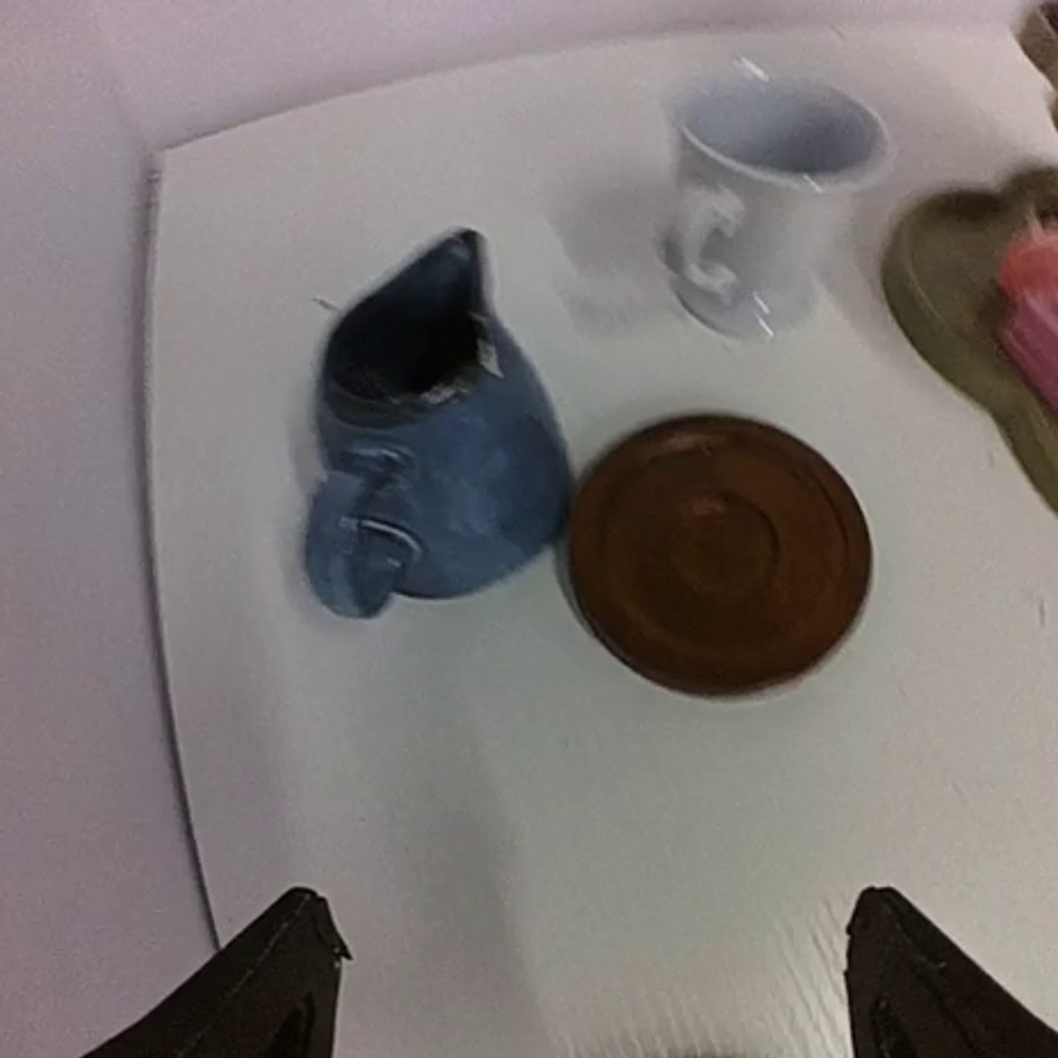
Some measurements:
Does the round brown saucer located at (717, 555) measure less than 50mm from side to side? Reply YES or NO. NO.
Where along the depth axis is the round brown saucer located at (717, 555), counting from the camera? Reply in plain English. It's roughly 272mm from the lens.
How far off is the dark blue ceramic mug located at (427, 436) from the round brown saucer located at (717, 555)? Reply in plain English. Looks like 113mm.
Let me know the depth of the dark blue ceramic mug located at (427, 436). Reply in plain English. The camera is 213mm from the dark blue ceramic mug located at (427, 436).
